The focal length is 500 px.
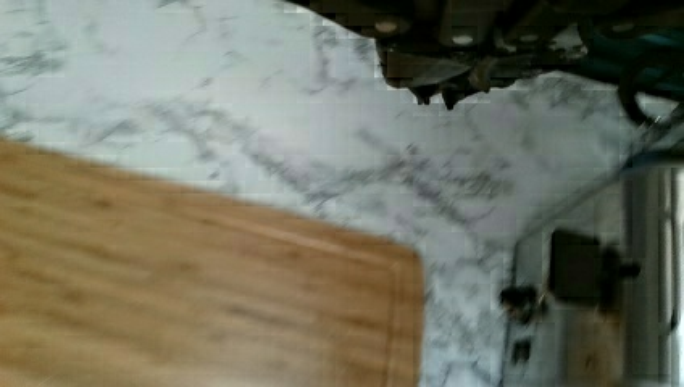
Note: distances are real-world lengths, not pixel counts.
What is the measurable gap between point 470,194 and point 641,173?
180 mm

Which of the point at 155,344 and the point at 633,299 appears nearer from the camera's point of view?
the point at 633,299

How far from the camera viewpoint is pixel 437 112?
0.477m

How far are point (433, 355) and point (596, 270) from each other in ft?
0.542

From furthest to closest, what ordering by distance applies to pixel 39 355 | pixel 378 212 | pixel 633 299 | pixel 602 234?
1. pixel 378 212
2. pixel 39 355
3. pixel 602 234
4. pixel 633 299

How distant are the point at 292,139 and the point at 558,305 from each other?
261 mm

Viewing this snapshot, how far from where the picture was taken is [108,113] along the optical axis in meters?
0.454

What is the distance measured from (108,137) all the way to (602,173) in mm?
450

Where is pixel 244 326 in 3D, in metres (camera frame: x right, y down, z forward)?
(-0.078, 0.103, 0.371)

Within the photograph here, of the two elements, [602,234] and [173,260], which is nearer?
[602,234]

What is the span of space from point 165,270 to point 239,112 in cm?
16.1

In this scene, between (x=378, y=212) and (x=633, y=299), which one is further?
(x=378, y=212)

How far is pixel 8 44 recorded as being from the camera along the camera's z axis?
0.475m

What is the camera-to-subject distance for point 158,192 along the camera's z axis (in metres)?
0.409

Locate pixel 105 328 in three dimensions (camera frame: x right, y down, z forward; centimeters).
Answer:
(-17.7, 10.1, 36.3)

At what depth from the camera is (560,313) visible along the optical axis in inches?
12.04

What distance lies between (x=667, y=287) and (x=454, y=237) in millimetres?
198

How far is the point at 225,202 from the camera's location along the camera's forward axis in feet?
1.342

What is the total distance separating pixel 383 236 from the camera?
425 mm

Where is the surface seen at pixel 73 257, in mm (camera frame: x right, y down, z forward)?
(-211, 52, 381)

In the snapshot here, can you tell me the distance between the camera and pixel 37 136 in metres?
0.439

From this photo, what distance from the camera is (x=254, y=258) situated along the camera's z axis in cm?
39.2

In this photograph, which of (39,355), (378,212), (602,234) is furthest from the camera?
(378,212)
